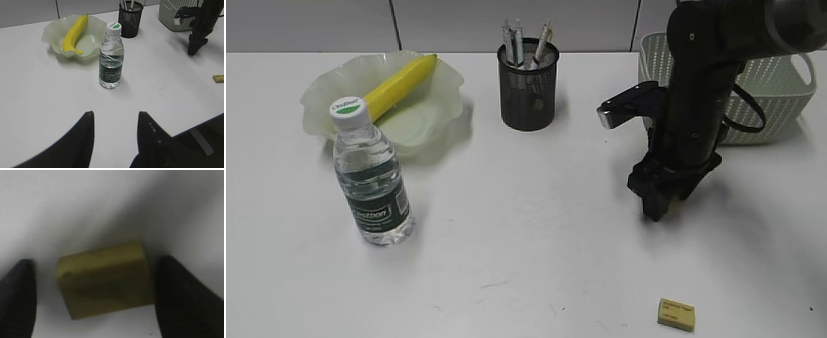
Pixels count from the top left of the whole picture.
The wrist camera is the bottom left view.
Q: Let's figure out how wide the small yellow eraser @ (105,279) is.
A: 32 millimeters.
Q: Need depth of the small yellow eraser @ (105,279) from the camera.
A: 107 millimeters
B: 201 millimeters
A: A: 107 millimeters
